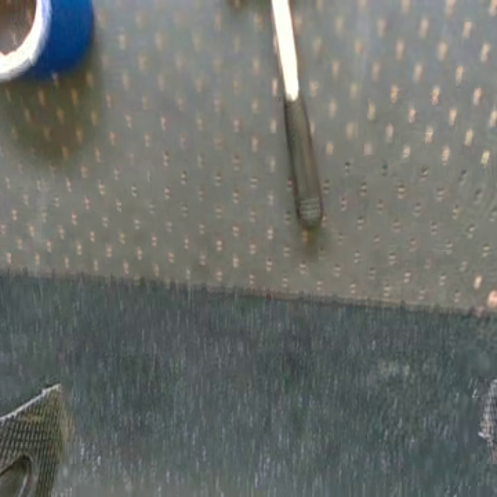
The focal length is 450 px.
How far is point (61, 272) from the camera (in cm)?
37.6
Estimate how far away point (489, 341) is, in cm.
31.1
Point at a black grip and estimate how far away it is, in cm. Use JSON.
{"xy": [304, 167], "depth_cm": 30.9}
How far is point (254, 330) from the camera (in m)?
0.32
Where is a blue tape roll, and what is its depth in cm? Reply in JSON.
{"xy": [55, 43], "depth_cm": 27.3}
